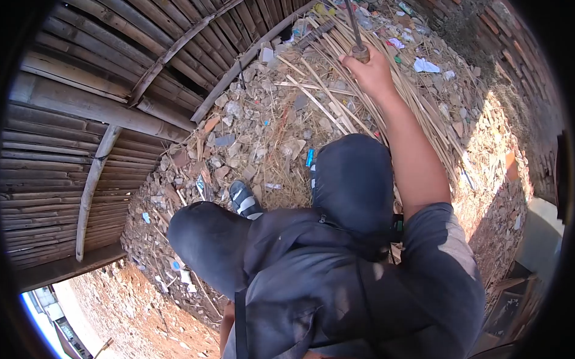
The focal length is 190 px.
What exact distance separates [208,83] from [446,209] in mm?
891

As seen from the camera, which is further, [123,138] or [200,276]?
[123,138]

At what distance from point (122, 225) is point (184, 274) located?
49.6cm

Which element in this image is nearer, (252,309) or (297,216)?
(252,309)

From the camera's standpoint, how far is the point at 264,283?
323 mm

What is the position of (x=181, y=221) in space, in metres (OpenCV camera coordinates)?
(-0.240, 0.097, 0.370)

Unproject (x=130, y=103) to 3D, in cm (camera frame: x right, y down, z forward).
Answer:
(-50.8, -24.5, 40.3)

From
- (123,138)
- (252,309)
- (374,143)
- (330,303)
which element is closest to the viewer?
(330,303)

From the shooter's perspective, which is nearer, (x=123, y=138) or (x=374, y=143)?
(x=374, y=143)

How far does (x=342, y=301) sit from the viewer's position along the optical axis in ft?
0.650

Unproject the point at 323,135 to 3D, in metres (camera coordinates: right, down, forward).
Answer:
(0.147, -0.183, 0.748)

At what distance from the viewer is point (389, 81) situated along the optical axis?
0.258m

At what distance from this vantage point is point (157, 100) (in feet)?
1.655

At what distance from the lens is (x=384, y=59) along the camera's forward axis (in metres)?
0.253

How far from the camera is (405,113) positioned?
258 millimetres

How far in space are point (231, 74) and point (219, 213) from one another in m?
0.596

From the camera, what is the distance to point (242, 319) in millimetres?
213

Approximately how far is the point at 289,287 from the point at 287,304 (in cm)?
4.0

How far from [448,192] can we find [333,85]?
0.640 metres

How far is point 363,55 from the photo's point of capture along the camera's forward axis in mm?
255

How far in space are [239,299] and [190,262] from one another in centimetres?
18.6

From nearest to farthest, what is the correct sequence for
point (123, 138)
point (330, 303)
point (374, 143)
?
point (330, 303), point (374, 143), point (123, 138)

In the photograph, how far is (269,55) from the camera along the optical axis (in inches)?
28.15
